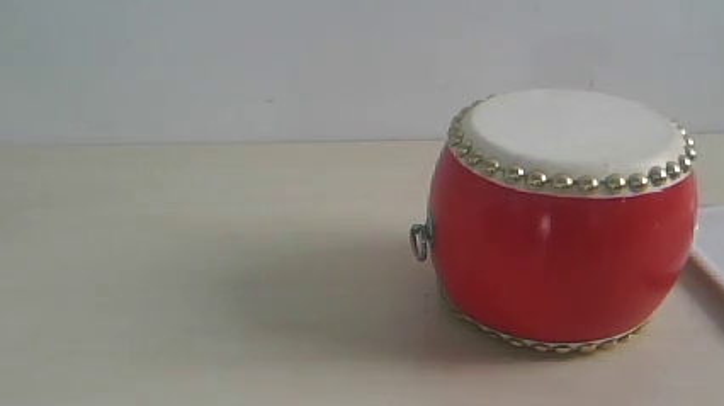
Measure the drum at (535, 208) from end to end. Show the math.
True size ≈ 13.4 cm
Endpoints: (433, 170), (683, 263)
Size in the image = √((683 − 433)² + (263 − 170)²) = 267 px
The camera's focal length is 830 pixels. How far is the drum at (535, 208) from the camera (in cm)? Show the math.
Depth = focal length × true size / size in the image = 830 × 13.4 / 267 = 41.7 cm
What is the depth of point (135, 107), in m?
0.641
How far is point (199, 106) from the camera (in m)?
0.644
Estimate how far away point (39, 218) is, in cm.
55.3
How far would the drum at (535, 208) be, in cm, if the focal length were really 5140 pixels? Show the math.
Depth = focal length × true size / size in the image = 5140 × 13.4 / 267 = 258.0 cm
